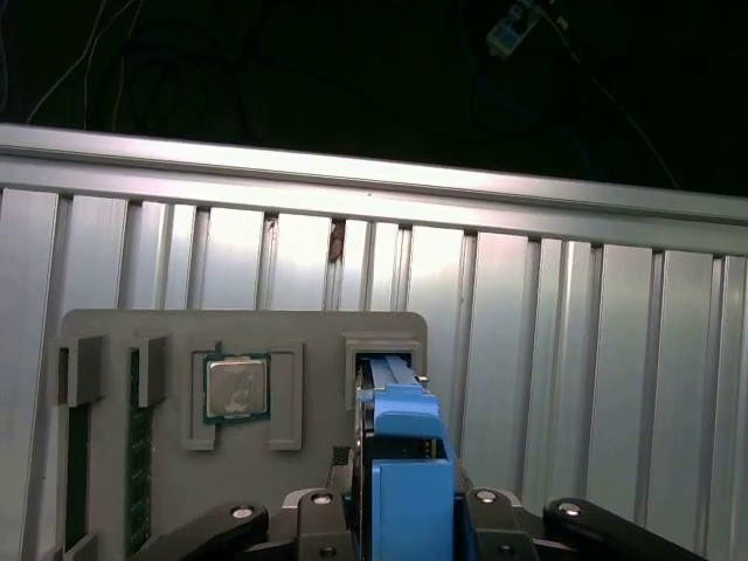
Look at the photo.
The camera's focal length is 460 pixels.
How much jaw opening does the small chip require? Give it in mm. Answer: 33 mm
